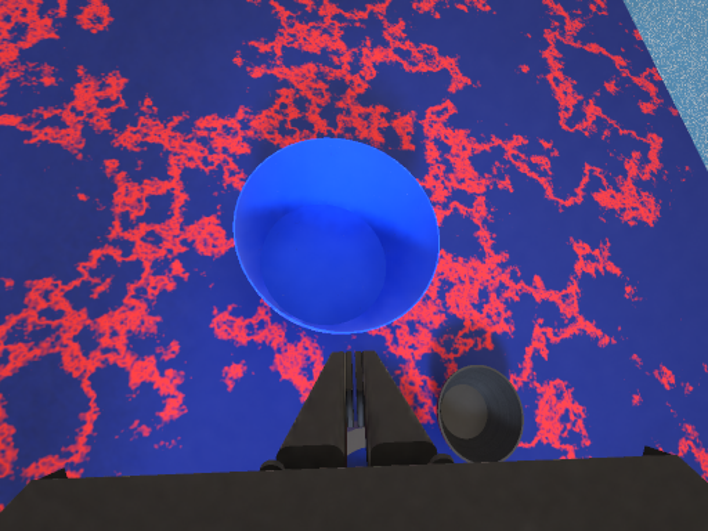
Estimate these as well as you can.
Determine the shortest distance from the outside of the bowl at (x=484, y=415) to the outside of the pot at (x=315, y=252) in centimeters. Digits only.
8.9

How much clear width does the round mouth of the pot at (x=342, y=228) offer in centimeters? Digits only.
17.5

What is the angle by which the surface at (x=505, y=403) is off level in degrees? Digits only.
63

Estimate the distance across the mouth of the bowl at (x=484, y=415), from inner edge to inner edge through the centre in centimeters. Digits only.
8.7

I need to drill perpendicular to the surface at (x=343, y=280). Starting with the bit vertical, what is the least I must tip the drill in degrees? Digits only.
0

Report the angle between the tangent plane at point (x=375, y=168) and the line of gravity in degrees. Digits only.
9

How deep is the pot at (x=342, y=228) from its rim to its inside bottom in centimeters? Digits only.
9.5

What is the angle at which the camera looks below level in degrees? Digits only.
68

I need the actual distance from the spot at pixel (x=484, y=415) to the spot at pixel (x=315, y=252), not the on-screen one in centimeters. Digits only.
25.0

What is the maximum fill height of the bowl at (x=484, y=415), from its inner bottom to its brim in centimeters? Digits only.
3.4

